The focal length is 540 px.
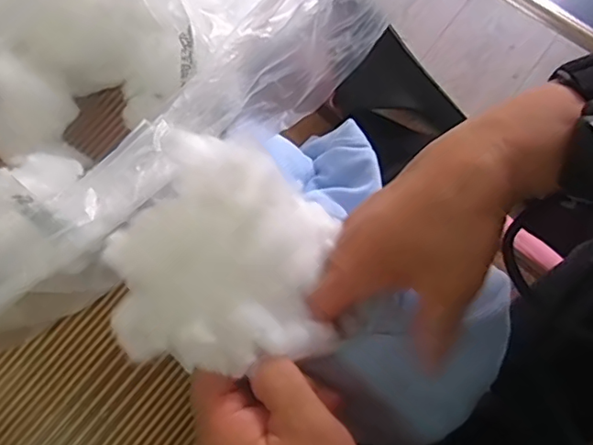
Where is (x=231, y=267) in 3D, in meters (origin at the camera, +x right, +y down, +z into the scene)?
(-0.029, 0.020, 0.242)

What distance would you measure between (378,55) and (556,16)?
0.852m

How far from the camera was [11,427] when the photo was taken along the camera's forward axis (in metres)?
0.456

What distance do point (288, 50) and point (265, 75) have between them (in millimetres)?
22

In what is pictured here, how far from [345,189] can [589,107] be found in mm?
217

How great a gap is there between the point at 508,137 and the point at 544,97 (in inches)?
1.20

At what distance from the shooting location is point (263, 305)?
25.3 centimetres

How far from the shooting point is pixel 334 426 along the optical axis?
246mm

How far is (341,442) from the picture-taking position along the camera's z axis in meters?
0.244

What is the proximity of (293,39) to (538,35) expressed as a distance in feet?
3.147

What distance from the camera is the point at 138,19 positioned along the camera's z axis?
416mm

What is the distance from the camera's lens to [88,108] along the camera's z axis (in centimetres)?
50.1

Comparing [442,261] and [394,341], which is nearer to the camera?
[442,261]

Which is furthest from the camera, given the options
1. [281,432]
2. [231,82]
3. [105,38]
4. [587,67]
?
[105,38]

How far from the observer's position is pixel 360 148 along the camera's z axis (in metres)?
0.447

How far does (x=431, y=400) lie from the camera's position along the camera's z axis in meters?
0.304

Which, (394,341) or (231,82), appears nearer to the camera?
(394,341)

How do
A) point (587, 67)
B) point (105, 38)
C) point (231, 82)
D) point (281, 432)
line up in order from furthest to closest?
1. point (105, 38)
2. point (231, 82)
3. point (587, 67)
4. point (281, 432)

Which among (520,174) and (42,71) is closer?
(520,174)

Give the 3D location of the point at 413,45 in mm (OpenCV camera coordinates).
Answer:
(254, -383, 1170)

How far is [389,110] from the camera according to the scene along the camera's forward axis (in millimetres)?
491

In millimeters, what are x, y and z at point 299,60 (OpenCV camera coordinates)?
(2, -109, 363)

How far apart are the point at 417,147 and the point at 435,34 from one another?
30.50 inches
